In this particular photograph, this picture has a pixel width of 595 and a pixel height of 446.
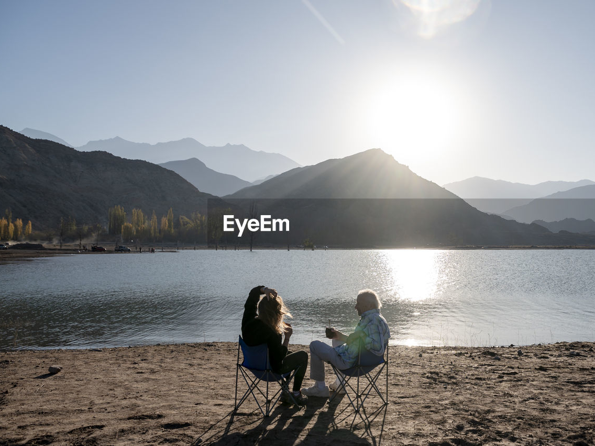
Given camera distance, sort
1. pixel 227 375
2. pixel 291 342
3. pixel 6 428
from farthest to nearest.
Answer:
pixel 291 342 → pixel 227 375 → pixel 6 428

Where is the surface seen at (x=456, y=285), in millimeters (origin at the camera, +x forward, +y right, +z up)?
(36709, 14686, -5795)

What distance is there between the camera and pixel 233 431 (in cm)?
564

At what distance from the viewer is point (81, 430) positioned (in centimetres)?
555

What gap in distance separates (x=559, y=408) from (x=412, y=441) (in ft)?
9.15

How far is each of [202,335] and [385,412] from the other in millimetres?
11177

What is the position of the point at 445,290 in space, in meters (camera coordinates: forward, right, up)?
(33.42, 12.40, -5.67)

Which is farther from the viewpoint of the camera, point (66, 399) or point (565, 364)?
point (565, 364)

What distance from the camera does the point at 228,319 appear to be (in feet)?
64.6

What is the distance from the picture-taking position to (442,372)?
8789 millimetres

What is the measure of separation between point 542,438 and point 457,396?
79.3 inches

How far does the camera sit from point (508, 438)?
5.11 meters

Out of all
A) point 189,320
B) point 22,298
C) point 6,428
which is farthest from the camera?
point 22,298

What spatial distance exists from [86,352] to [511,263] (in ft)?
230

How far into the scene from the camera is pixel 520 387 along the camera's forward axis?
7.47 meters

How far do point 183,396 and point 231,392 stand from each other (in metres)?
0.88

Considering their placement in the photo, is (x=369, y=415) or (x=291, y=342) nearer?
(x=369, y=415)

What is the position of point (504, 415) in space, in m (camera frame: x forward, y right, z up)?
(5.94, 3.09, -2.89)

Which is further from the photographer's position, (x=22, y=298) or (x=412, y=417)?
(x=22, y=298)

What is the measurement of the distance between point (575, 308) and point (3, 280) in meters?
44.3

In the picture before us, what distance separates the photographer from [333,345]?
7.14 meters

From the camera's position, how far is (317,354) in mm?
6651

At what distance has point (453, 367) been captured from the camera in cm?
933
